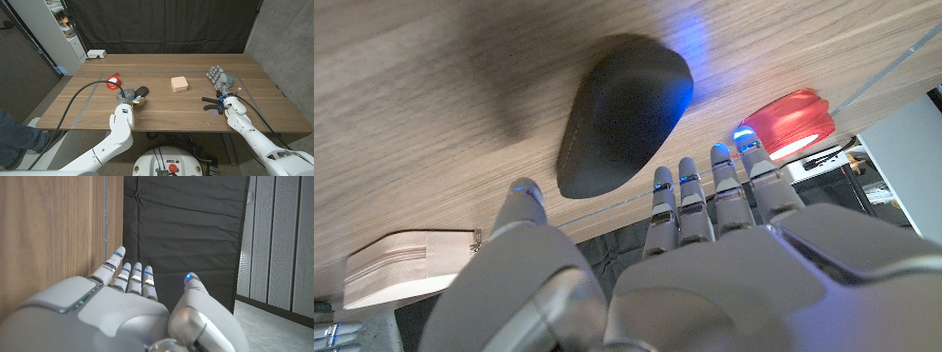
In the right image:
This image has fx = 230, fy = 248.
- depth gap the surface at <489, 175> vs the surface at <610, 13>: 9 cm
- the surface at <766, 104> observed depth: 26 cm
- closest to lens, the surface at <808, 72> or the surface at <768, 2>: the surface at <768, 2>
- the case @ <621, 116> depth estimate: 14 cm
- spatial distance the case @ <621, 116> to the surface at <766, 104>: 20 cm
